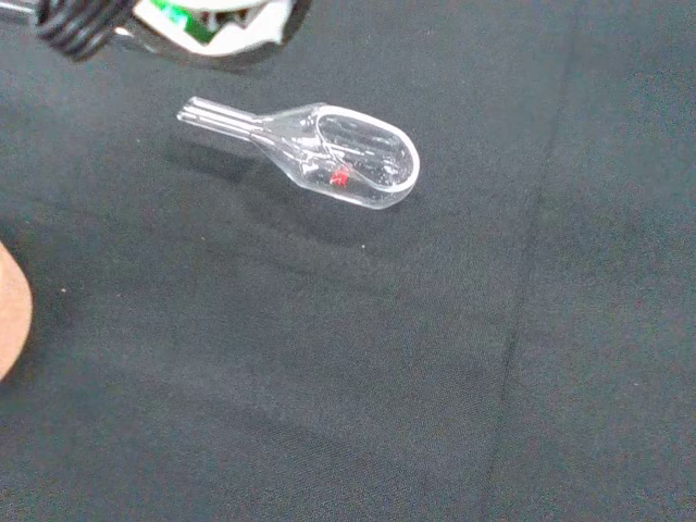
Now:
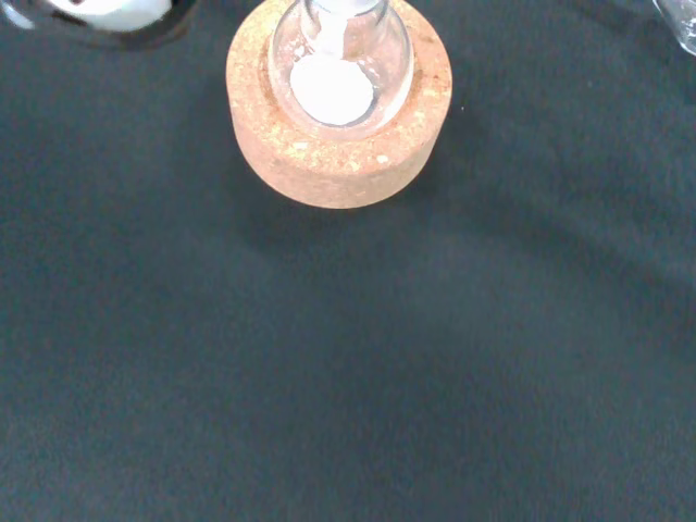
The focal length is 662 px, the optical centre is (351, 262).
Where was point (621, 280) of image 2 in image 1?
[231, 442]
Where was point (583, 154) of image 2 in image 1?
[193, 312]
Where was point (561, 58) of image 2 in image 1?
[173, 217]
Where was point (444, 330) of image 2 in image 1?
out of view
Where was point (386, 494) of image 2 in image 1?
out of view
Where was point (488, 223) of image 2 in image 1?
[82, 410]
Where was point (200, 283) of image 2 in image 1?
out of view
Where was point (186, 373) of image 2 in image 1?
out of view
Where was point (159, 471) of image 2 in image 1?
out of view
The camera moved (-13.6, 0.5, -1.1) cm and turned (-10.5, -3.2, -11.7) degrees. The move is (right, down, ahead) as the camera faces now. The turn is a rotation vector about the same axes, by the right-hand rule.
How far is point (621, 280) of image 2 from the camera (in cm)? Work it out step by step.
In image 1: (231, 442)
Lens distortion: small
With the camera's turn undone = (231, 442) rotated by (10.5, 3.2, 11.7) degrees = (251, 293)
Parallax in x = 251 - 621 = -370 px
Pixels from centre = 251 - 351 = -100 px
Depth = (focal length * move right - pixels from centre * move ahead) / parallax = (662 * (-13.6) - (-100) * (-1.1)) / (-370) = (-9003.2 - 110) / (-370) = -9113.2 / (-370) = 24.6 cm
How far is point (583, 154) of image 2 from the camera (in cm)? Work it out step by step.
In image 1: (193, 312)
Lens distortion: small
With the camera's turn undone = (193, 312) rotated by (10.5, 3.2, 11.7) degrees = (236, 162)
Parallax in x = 236 - 583 = -347 px
Pixels from centre = 236 - 351 = -115 px
Depth = (focal length * move right - pixels from centre * move ahead) / parallax = (662 * (-13.6) - (-115) * (-1.1)) / (-347) = (-9003.2 - 126.5) / (-347) = -9129.7 / (-347) = 26.3 cm
